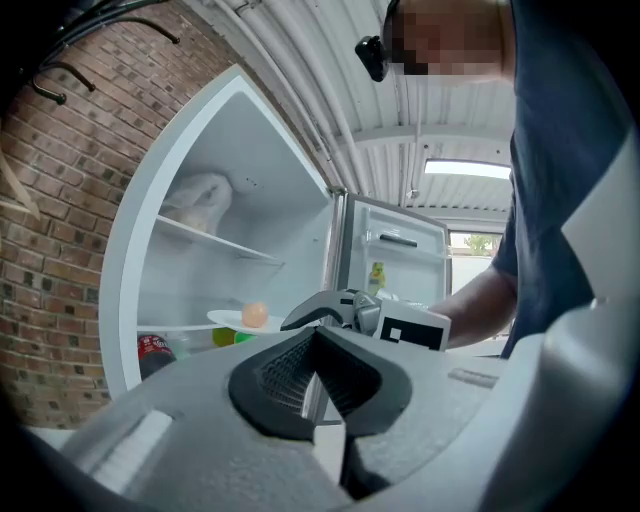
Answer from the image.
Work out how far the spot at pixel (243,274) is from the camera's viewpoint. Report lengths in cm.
61.2 cm
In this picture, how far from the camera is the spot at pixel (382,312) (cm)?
12.7 cm
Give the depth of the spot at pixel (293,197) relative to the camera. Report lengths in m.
0.505 m
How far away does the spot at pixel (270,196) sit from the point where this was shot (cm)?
50.5 cm
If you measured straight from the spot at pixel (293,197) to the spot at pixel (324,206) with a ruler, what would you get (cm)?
11.5 cm
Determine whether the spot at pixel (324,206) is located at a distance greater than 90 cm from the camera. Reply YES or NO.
NO
